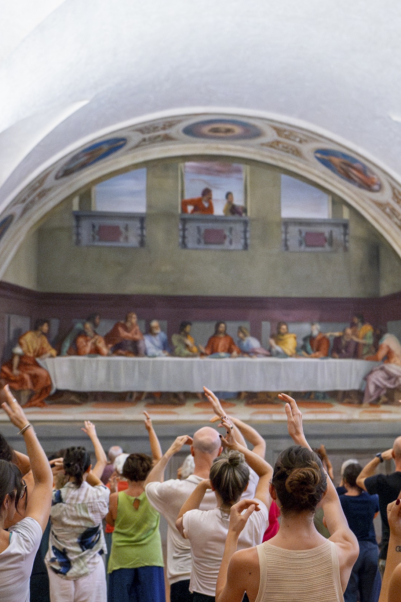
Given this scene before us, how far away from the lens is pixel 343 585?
2.85 m

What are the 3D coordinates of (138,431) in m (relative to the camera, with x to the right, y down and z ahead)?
(-1.07, 2.23, 14.84)

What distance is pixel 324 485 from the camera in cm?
289

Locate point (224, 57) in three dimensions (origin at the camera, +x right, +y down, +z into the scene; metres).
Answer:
(0.34, -3.45, 12.32)

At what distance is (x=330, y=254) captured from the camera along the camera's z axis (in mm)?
16203

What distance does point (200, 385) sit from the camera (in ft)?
50.5

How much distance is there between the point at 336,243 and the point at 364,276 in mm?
819

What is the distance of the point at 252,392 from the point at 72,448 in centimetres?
1022

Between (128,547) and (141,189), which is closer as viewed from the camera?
(128,547)

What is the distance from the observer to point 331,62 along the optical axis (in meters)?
12.0

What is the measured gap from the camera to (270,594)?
2777mm

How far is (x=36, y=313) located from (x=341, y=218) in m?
5.89

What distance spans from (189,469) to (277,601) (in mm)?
5312

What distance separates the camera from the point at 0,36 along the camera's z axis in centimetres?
882

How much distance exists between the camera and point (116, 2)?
958 cm

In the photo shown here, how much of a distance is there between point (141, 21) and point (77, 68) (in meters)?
0.97

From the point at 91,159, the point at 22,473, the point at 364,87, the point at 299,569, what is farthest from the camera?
the point at 91,159

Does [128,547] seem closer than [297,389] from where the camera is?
Yes

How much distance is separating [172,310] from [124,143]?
10.1 ft

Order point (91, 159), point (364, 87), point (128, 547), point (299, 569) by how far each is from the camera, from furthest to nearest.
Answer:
point (91, 159) → point (364, 87) → point (128, 547) → point (299, 569)

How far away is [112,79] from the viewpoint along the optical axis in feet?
38.4

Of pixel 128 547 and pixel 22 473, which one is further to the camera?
pixel 128 547

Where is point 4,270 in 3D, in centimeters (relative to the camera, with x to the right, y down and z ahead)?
(-336, -52, 1492)
